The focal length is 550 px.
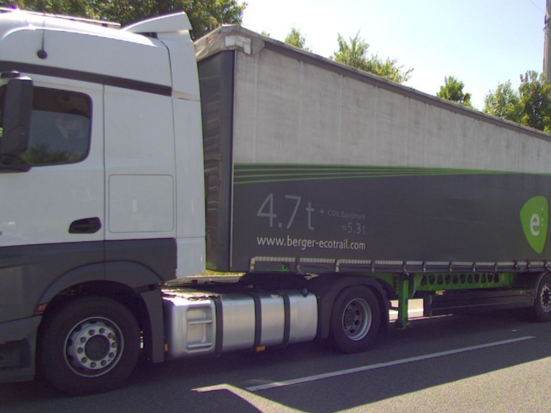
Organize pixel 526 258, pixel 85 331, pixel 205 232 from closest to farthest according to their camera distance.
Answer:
pixel 85 331, pixel 205 232, pixel 526 258

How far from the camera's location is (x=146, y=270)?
5.93 meters

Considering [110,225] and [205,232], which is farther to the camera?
[205,232]

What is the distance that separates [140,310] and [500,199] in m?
7.07

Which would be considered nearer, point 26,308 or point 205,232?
point 26,308

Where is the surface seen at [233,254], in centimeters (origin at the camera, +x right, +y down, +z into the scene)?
(-50, 56, 669)

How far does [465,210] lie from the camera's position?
9383mm

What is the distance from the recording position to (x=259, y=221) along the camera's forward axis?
6.80m

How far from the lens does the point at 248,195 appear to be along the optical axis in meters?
6.70

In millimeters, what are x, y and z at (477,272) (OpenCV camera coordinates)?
(3997, 1255, 10569)

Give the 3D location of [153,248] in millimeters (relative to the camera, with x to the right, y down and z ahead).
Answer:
(-1300, 445, 6026)

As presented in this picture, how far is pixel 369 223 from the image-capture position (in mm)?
7959

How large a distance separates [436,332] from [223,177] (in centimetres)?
510

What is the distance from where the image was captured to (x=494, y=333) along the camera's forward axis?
30.7ft

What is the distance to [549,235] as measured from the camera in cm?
1114

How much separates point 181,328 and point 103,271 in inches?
44.3

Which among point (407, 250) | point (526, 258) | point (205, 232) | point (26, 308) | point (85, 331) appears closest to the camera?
point (26, 308)

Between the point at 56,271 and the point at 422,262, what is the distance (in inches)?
215

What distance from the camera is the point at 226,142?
6902 millimetres

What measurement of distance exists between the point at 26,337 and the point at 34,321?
156 millimetres

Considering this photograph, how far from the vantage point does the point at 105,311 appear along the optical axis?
5740 millimetres

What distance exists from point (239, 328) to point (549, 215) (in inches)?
307
